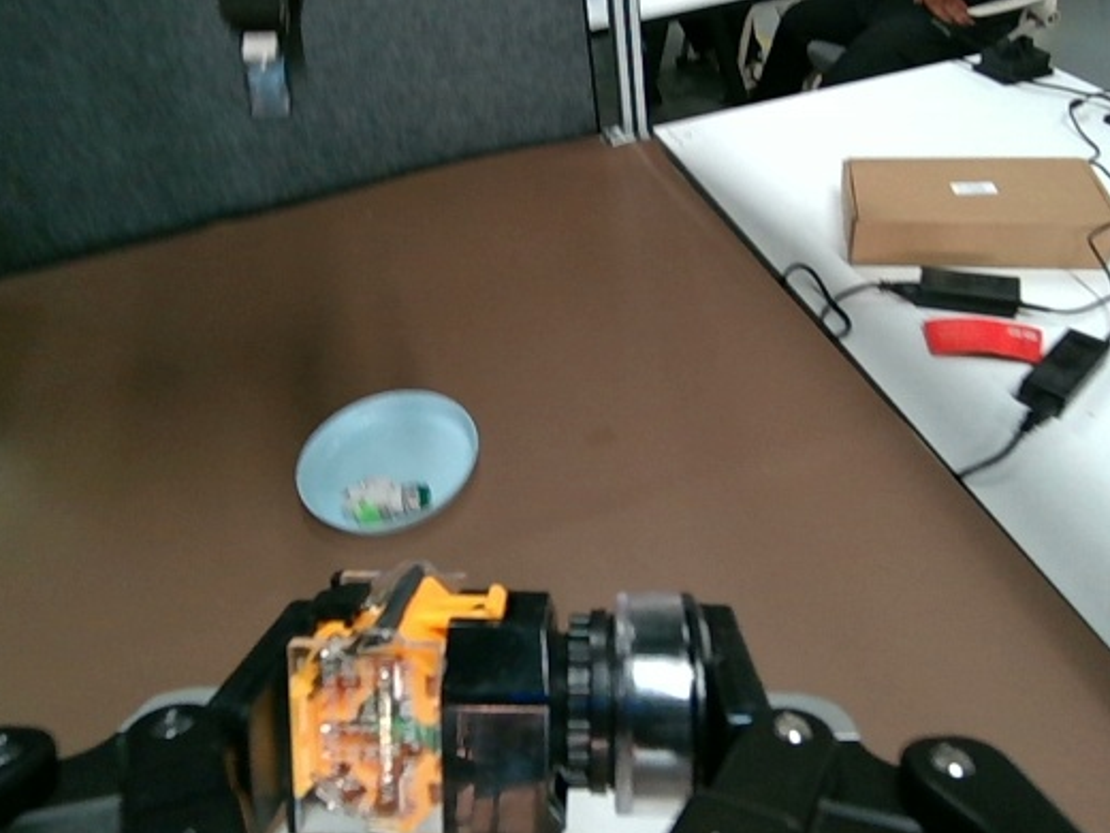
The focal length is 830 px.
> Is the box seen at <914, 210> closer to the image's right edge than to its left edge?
yes
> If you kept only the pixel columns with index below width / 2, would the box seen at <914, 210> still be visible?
no
